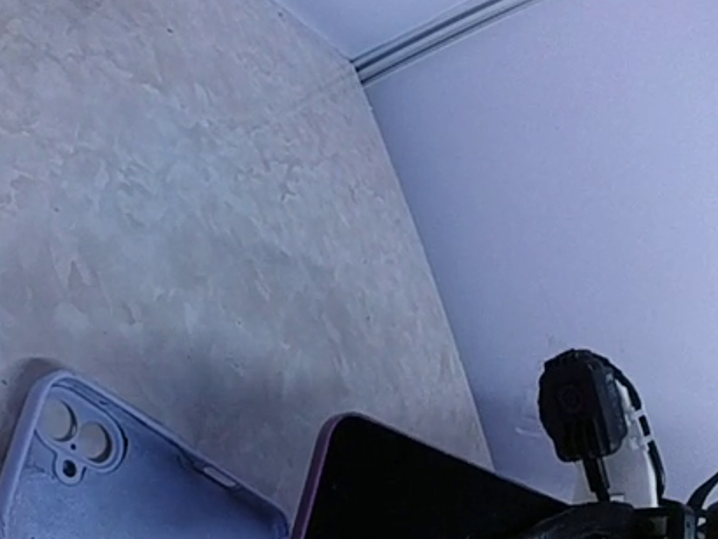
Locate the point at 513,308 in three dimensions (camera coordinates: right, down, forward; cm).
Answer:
(19.7, 4.8, 76.9)

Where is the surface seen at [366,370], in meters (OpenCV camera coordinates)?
(0.006, 0.075, 0.461)

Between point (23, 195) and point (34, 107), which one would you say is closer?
point (23, 195)

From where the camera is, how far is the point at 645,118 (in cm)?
71.7

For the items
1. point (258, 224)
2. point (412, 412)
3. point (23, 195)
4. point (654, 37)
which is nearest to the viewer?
point (23, 195)

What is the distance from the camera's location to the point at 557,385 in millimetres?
298

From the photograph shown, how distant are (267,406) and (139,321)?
0.311ft

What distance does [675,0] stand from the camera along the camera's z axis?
0.705m

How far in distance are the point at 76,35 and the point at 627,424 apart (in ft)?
1.158

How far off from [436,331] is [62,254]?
483 mm

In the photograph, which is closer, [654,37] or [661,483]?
[661,483]

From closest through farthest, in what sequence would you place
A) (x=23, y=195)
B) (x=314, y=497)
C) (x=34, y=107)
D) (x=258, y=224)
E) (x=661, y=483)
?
1. (x=314, y=497)
2. (x=23, y=195)
3. (x=34, y=107)
4. (x=661, y=483)
5. (x=258, y=224)

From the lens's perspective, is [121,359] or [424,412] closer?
[121,359]

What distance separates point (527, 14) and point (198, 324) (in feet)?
2.276

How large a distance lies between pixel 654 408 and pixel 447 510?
569 mm

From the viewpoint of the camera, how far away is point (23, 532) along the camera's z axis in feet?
0.547

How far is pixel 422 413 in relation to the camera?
533 millimetres

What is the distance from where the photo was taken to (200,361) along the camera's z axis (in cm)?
29.2

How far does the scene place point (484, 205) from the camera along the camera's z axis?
0.795m

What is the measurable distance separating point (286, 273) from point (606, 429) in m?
0.225

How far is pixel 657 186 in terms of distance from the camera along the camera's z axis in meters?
0.705

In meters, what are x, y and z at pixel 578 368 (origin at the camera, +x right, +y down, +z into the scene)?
(0.109, 0.047, 0.291)

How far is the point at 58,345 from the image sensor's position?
0.217 m
